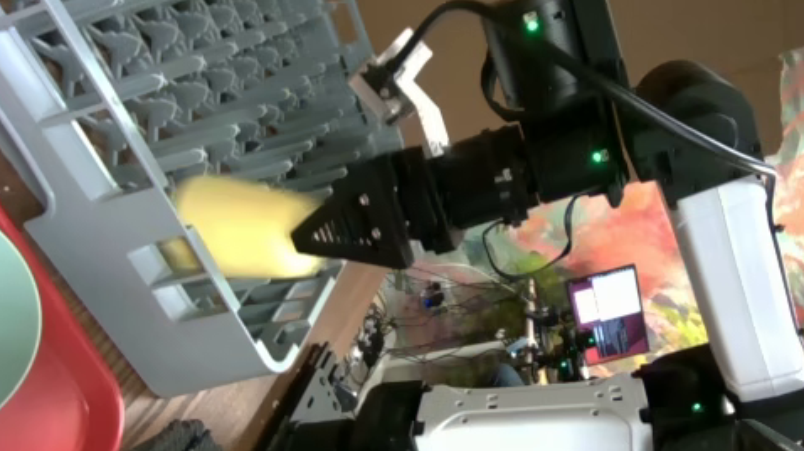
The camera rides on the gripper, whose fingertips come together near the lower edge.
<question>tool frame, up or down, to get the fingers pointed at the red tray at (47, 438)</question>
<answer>Down.</answer>
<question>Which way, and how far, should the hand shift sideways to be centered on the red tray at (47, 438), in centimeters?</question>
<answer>25.6 centimeters left.</answer>
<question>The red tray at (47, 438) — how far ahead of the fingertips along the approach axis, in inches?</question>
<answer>6.7 inches.</answer>
